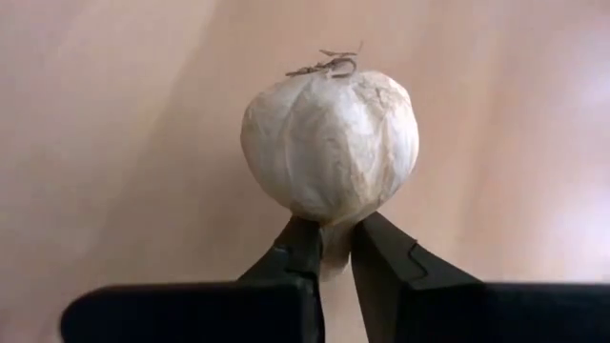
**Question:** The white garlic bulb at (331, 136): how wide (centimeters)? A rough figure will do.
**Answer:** 4 centimeters

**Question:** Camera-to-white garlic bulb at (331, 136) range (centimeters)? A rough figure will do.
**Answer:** 7 centimeters

